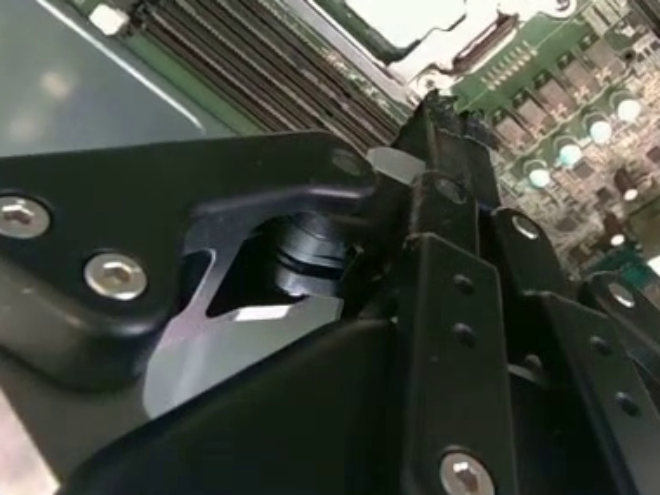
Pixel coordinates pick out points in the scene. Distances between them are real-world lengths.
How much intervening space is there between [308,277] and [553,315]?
0.038m

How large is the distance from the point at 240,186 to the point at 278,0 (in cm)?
15.4

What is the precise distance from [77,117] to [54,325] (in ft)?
0.526

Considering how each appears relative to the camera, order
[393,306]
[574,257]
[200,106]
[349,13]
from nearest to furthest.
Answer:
[393,306], [349,13], [200,106], [574,257]

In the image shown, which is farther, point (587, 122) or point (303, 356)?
point (587, 122)

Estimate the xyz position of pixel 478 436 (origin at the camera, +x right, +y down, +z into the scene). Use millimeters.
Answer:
(15, 19, 69)

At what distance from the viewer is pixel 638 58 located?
229 mm

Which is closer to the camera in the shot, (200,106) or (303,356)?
(303,356)

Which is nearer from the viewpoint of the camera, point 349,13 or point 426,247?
point 426,247

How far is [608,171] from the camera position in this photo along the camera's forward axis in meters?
0.258

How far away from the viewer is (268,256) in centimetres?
10.9

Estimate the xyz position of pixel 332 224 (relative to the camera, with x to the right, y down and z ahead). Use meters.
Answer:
(0.001, -0.004, 0.108)

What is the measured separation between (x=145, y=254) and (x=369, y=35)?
17.1 cm

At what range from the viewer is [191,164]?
94mm

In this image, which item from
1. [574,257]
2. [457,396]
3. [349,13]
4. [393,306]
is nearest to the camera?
[457,396]

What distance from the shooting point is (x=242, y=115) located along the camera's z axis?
0.846 ft

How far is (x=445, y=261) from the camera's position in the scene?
0.311ft

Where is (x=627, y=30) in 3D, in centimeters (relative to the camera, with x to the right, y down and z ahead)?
(10.2, -7.4, 22.3)

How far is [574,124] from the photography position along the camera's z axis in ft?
0.807

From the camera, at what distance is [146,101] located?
242mm

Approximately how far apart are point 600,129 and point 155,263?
20.3 cm

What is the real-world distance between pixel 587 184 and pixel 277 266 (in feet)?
0.623

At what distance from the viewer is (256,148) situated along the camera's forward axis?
10.3 cm
